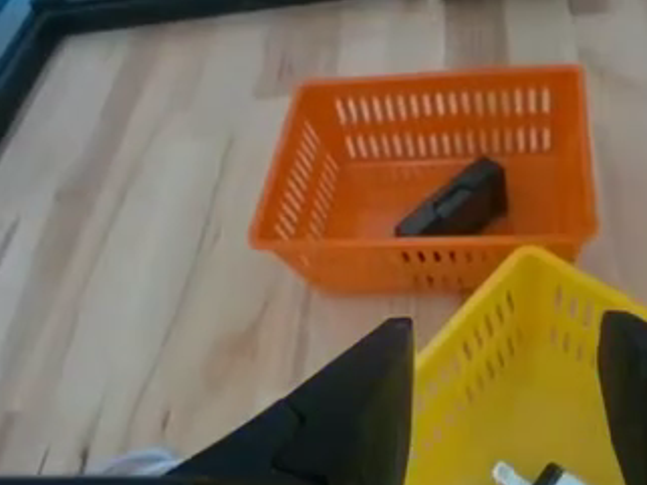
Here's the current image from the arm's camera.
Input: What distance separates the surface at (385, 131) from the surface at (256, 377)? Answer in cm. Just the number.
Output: 15.0
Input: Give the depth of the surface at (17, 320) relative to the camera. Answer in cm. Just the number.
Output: 39.7
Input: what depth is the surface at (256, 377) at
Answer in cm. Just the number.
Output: 32.7
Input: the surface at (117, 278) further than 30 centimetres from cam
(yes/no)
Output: yes
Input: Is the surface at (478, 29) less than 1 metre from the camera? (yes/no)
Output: yes
